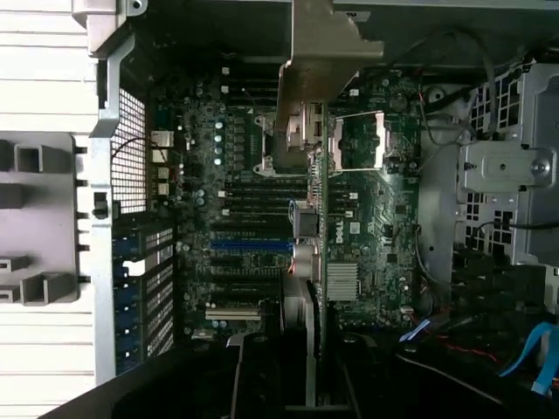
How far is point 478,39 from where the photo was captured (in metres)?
0.309

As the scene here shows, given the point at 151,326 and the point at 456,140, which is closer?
the point at 151,326

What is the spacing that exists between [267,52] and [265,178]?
0.445 ft

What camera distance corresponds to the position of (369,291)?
0.410 m

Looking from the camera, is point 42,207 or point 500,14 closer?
point 500,14

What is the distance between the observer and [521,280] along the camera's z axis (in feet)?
1.093

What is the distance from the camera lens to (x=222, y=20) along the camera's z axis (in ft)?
0.930

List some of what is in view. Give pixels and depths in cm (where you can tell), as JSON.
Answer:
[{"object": "gpu", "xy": [314, 263]}, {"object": "motherboard", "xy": [237, 193], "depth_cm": 39.8}, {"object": "pale metal bracket", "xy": [319, 61], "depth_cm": 9.3}]

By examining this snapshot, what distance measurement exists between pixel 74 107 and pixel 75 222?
0.138 meters

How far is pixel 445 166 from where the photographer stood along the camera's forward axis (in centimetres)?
41.2

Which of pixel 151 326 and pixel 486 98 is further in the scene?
pixel 486 98

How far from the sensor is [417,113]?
1.311 feet

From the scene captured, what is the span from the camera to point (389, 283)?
41.0 cm

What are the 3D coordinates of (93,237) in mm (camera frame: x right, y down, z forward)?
(-137, 18, 253)

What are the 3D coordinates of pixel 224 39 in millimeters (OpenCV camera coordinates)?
(-53, -168, 329)

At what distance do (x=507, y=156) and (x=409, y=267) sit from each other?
0.521 ft

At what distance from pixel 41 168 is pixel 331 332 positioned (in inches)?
15.17

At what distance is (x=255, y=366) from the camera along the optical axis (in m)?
0.089
